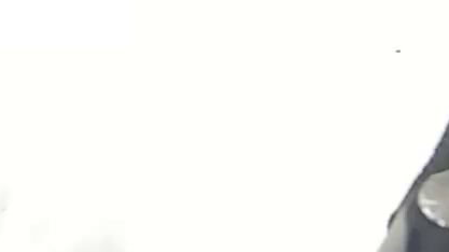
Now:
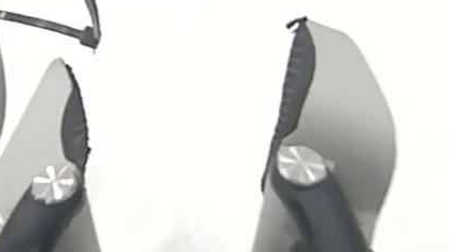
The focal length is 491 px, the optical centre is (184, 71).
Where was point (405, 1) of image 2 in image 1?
[312, 11]
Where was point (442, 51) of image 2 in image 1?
[346, 54]
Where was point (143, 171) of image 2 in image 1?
[70, 199]
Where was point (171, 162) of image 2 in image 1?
[97, 187]
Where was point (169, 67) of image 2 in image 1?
[95, 93]
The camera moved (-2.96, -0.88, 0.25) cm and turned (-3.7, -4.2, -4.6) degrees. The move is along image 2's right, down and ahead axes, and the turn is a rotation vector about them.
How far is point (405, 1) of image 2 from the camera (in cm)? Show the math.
In image 1: (312, 11)
Lens distortion: small
Corrected for the turn = (312, 11) rotated by (3.7, 4.2, 4.6) degrees = (359, -11)
Shift in x = 359 - 405 = -46 px
Pixels from centre = 359 - 184 = 175 px
Depth = (focal length * move right - pixels from centre * move ahead) / shift = (491 * (-2.96) - 175 * 0.25) / (-46) = (-1453.36 - 43.75) / (-46) = -1497.11 / (-46) = 32.5 cm
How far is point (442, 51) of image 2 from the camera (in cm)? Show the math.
In image 1: (346, 54)
Lens distortion: small
Corrected for the turn = (346, 54) rotated by (3.7, 4.2, 4.6) degrees = (390, 36)
Shift in x = 390 - 442 = -52 px
Pixels from centre = 390 - 184 = 206 px
Depth = (focal length * move right - pixels from centre * move ahead) / shift = (491 * (-2.96) - 206 * 0.25) / (-52) = (-1453.36 - 51.5) / (-52) = -1504.86 / (-52) = 28.9 cm
